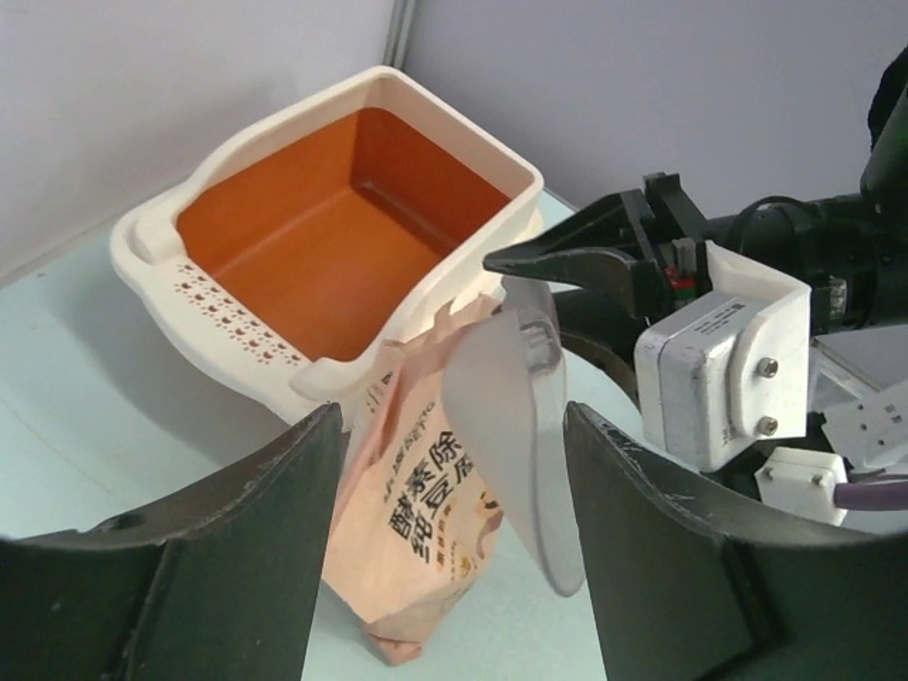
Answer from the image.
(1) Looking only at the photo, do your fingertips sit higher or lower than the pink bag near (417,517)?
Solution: Higher.
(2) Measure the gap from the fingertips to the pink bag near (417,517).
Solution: 0.241 m.
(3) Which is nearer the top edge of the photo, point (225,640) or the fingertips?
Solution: The fingertips.
